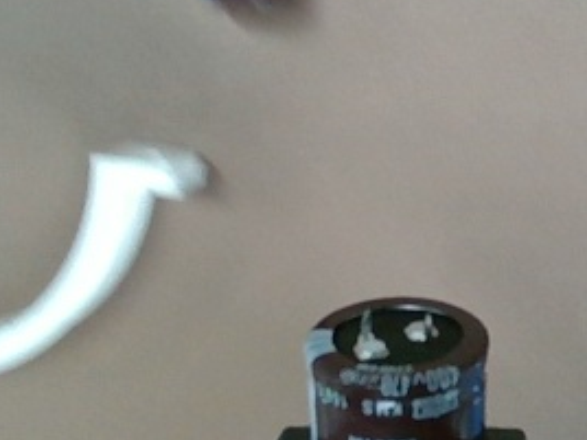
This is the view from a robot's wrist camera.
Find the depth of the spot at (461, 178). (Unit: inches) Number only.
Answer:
11.3
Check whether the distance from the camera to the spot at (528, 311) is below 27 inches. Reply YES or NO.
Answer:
YES
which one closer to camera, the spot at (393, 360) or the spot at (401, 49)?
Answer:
spot at (393, 360)
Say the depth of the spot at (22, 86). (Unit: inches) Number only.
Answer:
12.3
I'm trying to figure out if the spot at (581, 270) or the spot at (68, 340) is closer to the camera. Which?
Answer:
spot at (581, 270)
